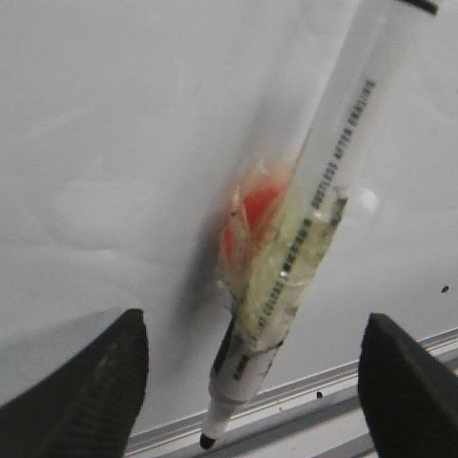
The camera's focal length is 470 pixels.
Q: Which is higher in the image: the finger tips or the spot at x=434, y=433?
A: the finger tips
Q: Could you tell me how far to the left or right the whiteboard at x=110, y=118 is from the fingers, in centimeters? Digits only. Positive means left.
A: 2.9
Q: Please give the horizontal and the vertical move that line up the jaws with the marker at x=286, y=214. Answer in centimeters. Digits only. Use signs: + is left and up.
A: -0.7, 3.2
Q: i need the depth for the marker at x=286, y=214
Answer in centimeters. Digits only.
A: 11.1
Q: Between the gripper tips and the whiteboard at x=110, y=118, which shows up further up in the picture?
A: the whiteboard at x=110, y=118
